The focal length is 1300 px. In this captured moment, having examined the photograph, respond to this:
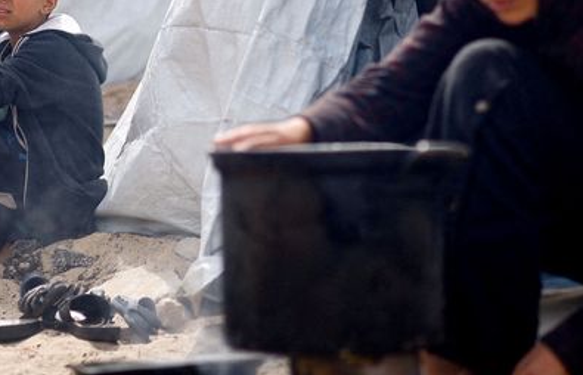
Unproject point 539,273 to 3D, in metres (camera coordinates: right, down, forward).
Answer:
(0.40, 0.14, 2.11)

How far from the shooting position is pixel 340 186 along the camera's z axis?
5.42ft

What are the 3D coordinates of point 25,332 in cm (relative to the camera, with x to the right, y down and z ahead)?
(-65, 35, 320)

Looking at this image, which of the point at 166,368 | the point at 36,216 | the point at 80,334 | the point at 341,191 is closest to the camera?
the point at 341,191

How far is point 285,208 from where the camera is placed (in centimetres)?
168

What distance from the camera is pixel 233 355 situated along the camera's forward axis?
87.2 inches

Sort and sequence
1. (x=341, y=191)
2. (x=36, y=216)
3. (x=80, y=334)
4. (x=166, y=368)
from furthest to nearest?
(x=36, y=216) → (x=80, y=334) → (x=166, y=368) → (x=341, y=191)

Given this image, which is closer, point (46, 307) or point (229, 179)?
point (229, 179)

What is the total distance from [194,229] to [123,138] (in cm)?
49

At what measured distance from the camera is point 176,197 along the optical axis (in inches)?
156

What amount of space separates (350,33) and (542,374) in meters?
1.58

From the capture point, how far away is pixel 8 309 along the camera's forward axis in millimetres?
3607

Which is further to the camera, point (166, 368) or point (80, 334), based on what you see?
point (80, 334)

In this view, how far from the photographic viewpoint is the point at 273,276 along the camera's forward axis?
1.70 m

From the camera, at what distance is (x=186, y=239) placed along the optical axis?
3.87 metres

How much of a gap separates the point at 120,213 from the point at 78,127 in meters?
0.31

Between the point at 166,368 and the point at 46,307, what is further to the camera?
the point at 46,307

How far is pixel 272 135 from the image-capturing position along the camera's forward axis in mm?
2075

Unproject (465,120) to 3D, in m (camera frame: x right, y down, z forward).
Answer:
(0.27, -0.10, 1.98)

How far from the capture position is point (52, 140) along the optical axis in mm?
4102

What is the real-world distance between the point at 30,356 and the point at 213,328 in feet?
1.39

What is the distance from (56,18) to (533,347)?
8.21 ft

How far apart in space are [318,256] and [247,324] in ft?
0.47
